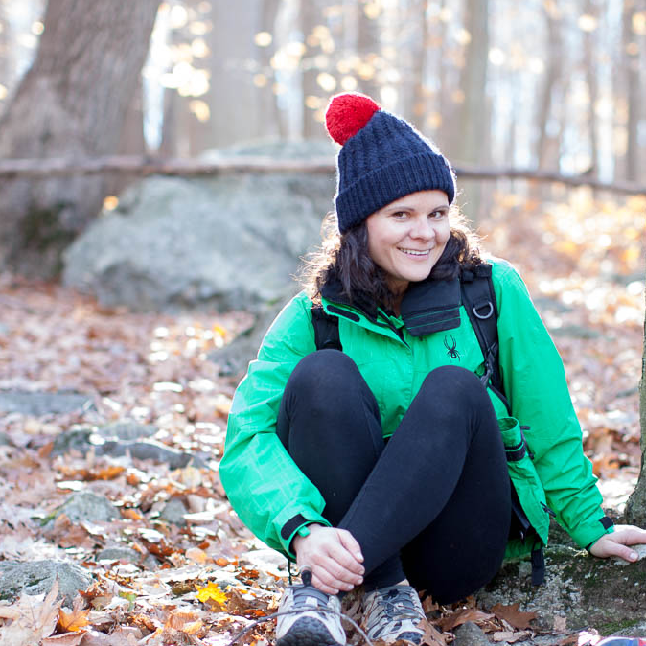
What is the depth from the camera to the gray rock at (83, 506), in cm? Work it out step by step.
Edges: (54, 512), (120, 513)
True size across the view ≈ 27.4 cm
Apparent size = √((120 - 54)² + (513 - 512)²) = 66 px
Focal length ≈ 1050 px
Depth = focal length × true size / apparent size = 1050 × 27.4 / 66 = 435.9 cm
